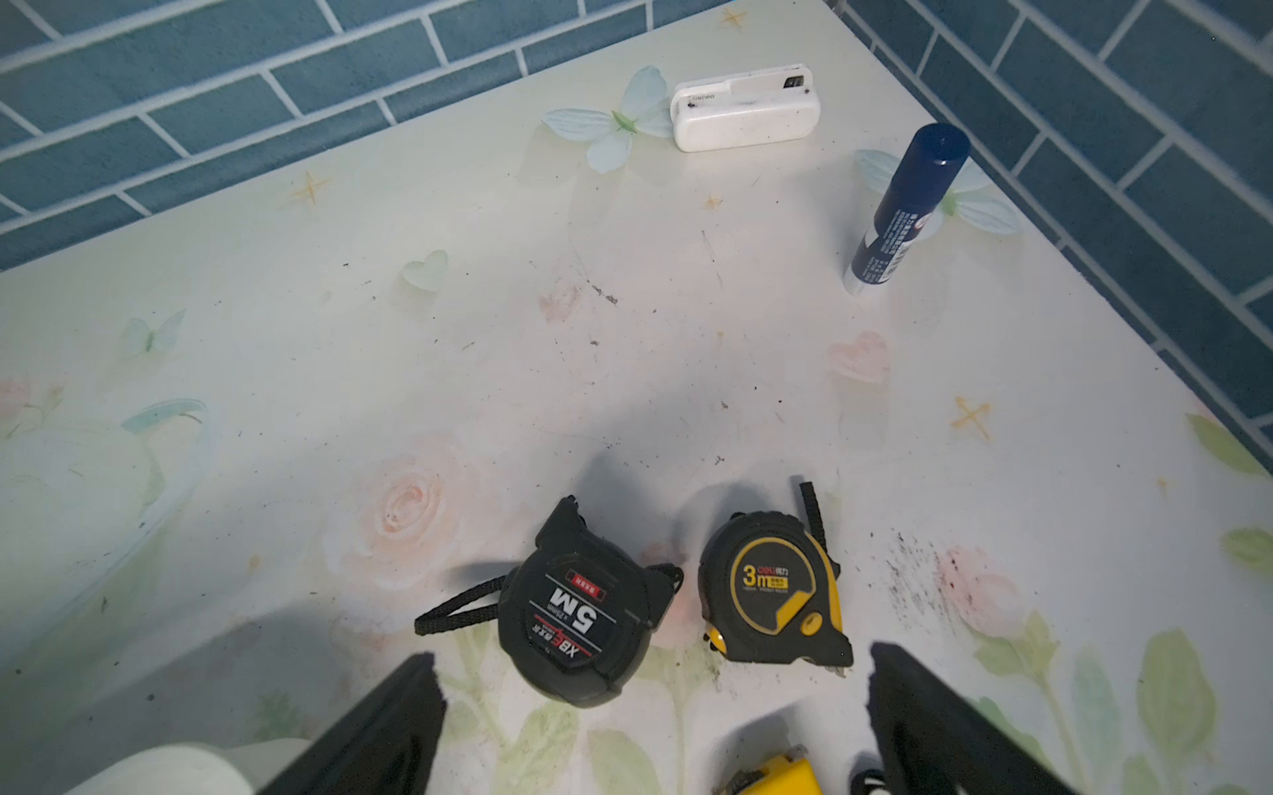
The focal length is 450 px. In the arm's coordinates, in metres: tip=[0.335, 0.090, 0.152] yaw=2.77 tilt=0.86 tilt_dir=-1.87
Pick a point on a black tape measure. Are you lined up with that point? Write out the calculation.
Black tape measure: at (766, 570)
Going straight down, the gripper lands at: (670, 636)
Offset right in the image: about 0.045 m
Offset up in the image: about 0.027 m
Image right, in the arm's axes = (cos(yaw), sin(yaw)) = (cos(2.77), sin(2.77)) = (-0.932, 0.363)
Image up, in the arm's axes = (-sin(yaw), cos(yaw)) = (-0.363, -0.932)
Move = offset right * image right + offset up * image up = 0.045 * (-0.932, 0.363) + 0.027 * (-0.363, -0.932) = (-0.052, -0.009) m
Goal = tip + move = (0.335, 0.090) + (-0.052, -0.009) = (0.283, 0.081) m
Distance to move = sqrt((-0.052)^2 + (-0.009)^2) = 0.053 m
Lined up (within 0.02 m)? 0.053 >= 0.02, so no
